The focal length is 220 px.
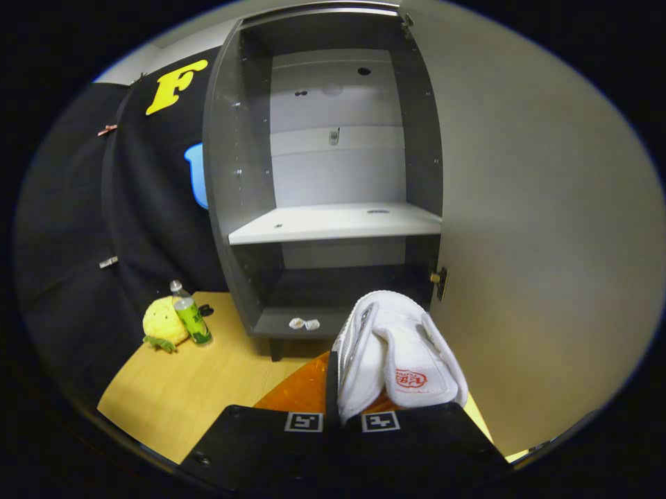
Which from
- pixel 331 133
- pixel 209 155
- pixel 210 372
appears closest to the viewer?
pixel 209 155

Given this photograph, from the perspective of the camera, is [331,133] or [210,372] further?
[331,133]

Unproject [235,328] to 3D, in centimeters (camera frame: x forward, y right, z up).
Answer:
(55.1, -27.8, -25.2)

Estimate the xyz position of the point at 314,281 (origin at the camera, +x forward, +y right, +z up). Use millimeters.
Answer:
(548, -46, -89)

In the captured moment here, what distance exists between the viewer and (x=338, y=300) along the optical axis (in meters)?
0.45

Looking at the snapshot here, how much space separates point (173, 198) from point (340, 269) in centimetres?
62.9

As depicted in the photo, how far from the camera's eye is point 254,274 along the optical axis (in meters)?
0.42

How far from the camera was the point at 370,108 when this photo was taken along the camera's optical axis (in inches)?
19.04

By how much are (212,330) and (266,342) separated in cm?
18.6

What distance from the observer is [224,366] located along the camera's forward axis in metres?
0.40

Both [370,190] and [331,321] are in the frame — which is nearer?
[331,321]

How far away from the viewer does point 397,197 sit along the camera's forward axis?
0.57m

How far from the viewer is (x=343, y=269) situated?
601mm

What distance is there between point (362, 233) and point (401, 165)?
368mm

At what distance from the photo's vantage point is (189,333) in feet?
1.47

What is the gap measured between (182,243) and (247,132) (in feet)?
1.68

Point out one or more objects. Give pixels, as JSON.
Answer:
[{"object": "green-labelled clear bottle", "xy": [192, 315]}, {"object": "white low-cut fabric shoe", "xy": [395, 357]}, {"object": "yellow plush toy", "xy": [161, 322]}, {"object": "tall grey open-fronted shoe cabinet", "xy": [326, 208]}]

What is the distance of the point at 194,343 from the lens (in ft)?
1.53
